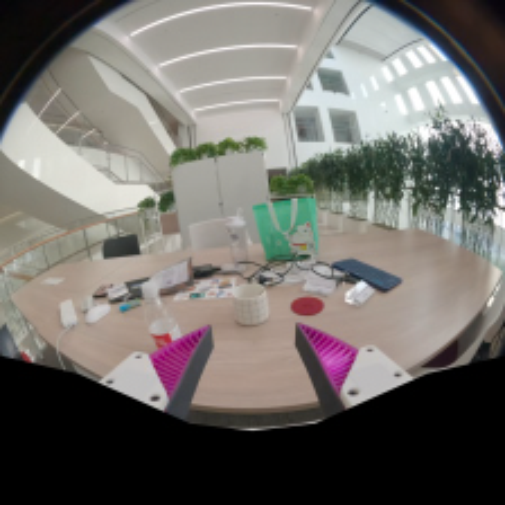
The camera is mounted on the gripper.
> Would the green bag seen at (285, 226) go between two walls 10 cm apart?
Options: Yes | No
No
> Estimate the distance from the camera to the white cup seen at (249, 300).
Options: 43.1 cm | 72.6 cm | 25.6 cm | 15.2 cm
43.1 cm
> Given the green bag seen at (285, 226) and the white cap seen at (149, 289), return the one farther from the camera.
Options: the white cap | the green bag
the green bag
